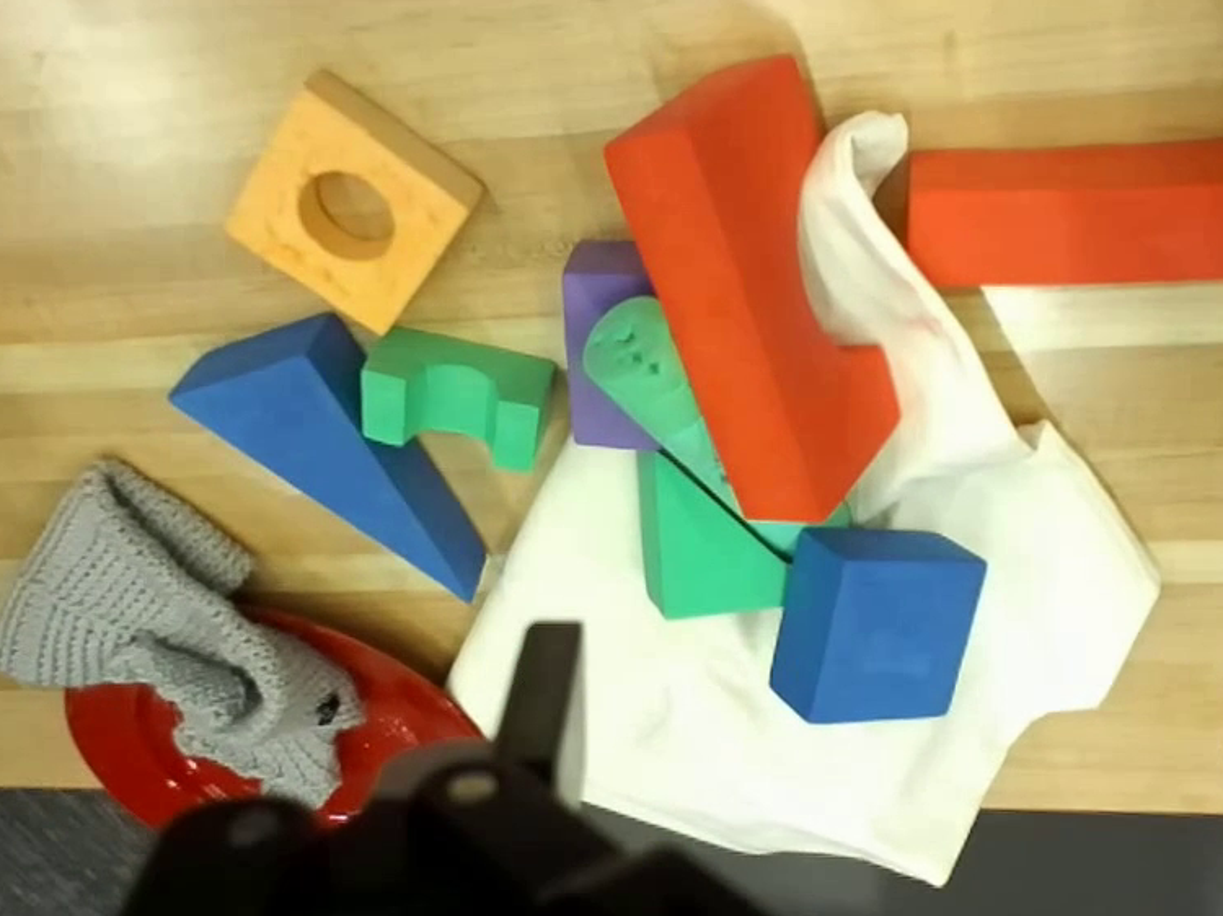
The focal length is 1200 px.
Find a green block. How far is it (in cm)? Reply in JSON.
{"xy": [444, 383], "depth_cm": 52.2}
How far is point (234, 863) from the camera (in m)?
0.099
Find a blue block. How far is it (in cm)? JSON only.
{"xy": [879, 600], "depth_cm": 49.0}
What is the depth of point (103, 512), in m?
0.591
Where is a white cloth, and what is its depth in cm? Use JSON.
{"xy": [713, 763], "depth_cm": 60.6}
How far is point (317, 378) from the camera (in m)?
0.512
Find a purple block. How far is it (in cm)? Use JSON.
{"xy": [604, 269], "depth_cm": 46.2}
